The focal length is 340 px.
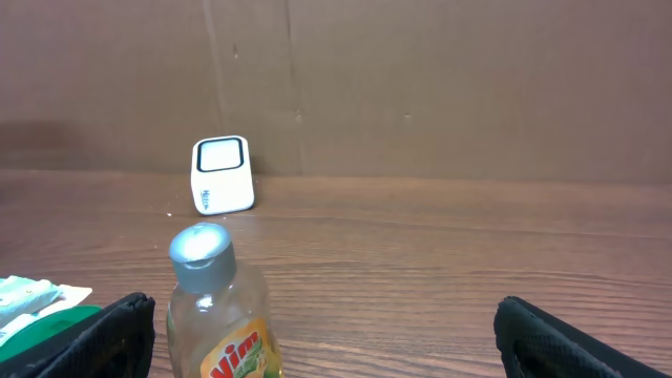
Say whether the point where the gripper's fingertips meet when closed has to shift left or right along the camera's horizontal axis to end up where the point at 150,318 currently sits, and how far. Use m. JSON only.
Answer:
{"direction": "left", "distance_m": 0.050}

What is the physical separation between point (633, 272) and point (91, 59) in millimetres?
892

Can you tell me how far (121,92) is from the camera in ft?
2.145

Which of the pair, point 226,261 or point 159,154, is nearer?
point 226,261

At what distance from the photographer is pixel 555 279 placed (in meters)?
0.365

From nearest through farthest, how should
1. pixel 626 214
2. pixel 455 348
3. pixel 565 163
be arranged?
1. pixel 455 348
2. pixel 626 214
3. pixel 565 163

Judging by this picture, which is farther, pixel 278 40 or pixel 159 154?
pixel 159 154

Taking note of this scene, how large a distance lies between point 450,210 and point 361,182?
0.558 feet

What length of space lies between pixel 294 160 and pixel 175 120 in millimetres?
244

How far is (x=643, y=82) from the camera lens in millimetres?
492

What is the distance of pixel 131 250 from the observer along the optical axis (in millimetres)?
454

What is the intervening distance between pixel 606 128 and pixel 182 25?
0.711 metres

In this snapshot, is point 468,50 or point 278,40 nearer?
point 468,50

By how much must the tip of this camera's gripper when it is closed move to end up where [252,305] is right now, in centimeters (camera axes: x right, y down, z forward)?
(-4.5, 3.2, 9.7)

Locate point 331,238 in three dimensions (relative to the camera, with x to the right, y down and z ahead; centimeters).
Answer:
(-0.2, 6.8, 45.6)

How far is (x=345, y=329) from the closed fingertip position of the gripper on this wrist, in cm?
24.6

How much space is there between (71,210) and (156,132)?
20.4 cm

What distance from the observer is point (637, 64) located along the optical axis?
19.04 inches

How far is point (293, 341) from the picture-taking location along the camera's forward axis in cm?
30.9

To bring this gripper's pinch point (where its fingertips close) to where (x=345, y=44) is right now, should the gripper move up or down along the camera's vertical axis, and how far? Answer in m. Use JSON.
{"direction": "up", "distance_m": 0.263}

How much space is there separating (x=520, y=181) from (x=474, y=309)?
0.342 m

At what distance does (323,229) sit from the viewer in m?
0.478

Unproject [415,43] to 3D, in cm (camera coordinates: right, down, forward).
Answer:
(12.7, -22.2, 52.4)

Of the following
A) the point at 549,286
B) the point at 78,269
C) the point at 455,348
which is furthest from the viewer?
the point at 78,269

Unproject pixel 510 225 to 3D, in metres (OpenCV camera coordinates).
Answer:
(0.244, 0.052, 0.465)

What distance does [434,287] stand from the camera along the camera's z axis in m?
0.365

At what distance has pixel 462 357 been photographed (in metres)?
0.286
